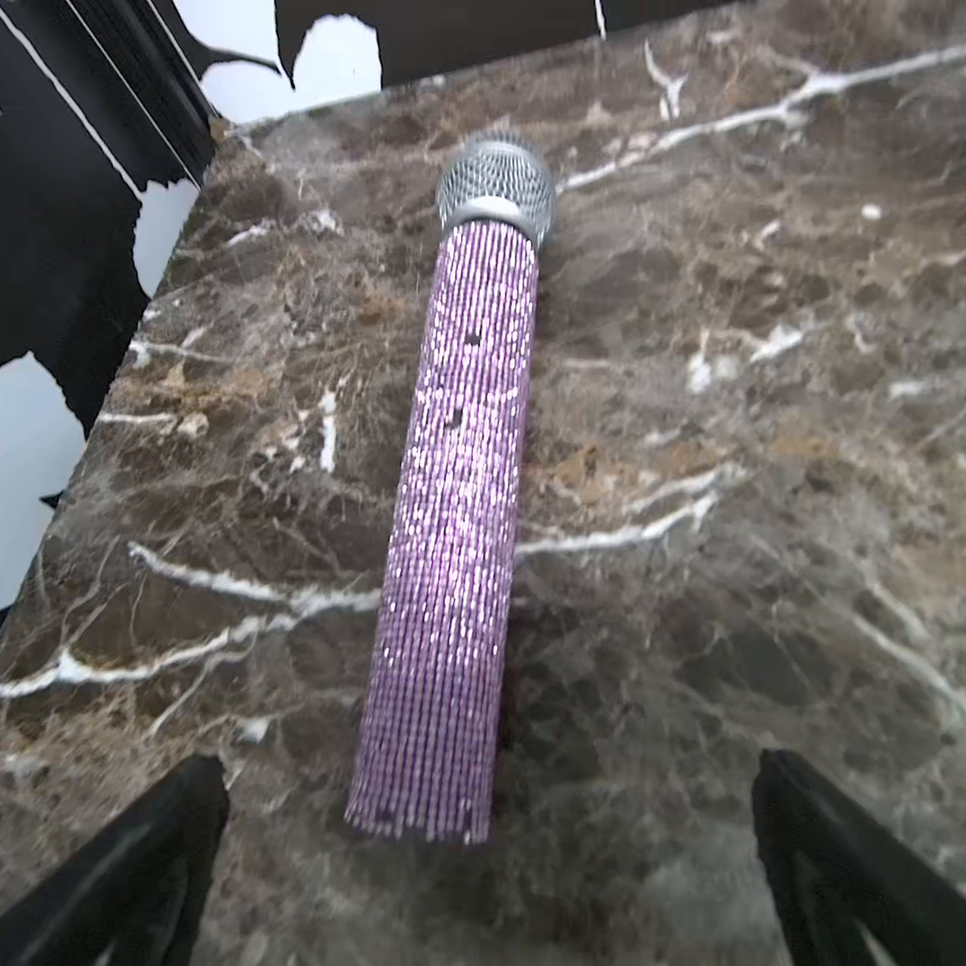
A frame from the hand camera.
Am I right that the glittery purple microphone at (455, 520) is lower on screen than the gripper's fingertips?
No.
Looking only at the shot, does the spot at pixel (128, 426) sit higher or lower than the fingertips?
Higher.
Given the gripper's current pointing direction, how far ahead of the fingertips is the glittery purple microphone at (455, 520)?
Approx. 2.6 inches.
